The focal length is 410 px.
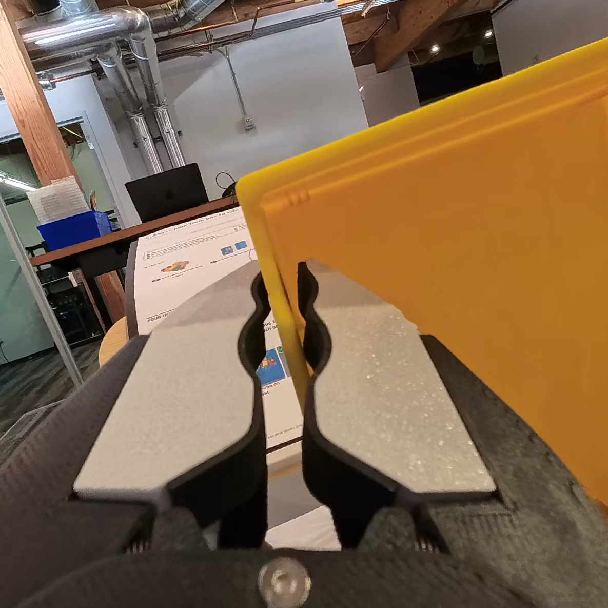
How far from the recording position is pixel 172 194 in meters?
1.776

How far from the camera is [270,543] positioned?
514 mm

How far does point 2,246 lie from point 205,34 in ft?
9.110

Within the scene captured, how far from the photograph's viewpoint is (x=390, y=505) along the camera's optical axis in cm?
6.4

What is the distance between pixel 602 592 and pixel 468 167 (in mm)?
176

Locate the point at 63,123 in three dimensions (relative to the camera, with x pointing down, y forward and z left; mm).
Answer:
(-1585, 3497, 2110)

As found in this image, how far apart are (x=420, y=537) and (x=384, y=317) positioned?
50mm

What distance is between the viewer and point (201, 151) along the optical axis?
4381 mm

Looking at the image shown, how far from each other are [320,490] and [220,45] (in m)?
5.091

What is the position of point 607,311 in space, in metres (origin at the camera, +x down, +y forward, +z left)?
(0.003, 0.215, -0.152)

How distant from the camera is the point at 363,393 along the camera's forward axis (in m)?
0.080

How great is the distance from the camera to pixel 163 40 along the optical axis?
389.5 centimetres

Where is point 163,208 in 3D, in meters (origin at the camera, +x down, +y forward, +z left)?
(-0.428, 1.796, 0.627)

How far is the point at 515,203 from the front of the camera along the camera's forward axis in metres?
0.200

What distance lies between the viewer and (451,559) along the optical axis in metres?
0.053

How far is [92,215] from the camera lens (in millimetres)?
1517
